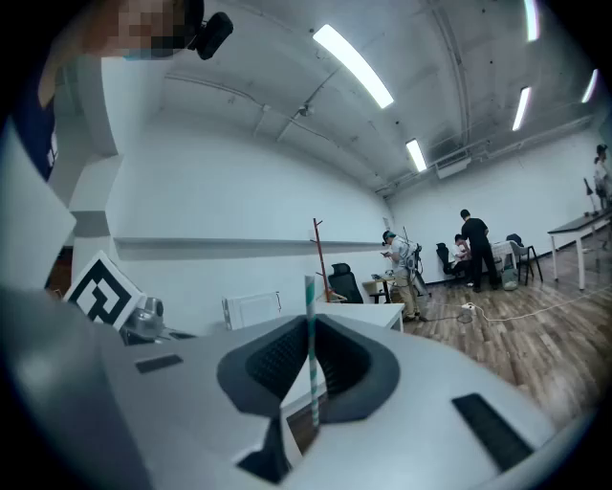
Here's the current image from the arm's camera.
Q1. If you measured from the camera, would pixel (221, 322) or pixel (405, 300) be closer?
A1. pixel (221, 322)

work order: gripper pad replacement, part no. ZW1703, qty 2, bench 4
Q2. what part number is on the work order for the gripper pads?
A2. ZW1703

Q3. What is the distance between the camera and pixel (217, 286)? Measure in m.
A3. 1.14 meters

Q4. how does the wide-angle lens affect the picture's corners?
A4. they're dark and distorted

Q5. Which has the lower depth value, pixel (200, 167) or pixel (383, 169)?
A5. pixel (200, 167)

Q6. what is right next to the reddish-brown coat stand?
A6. a black office chair

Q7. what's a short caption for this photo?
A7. gripper's view of a busy workspace

Q8. What distance is the green-and-white striped straw near (311, 355) from the camera at? Measure in m.
A8. 0.10 meters

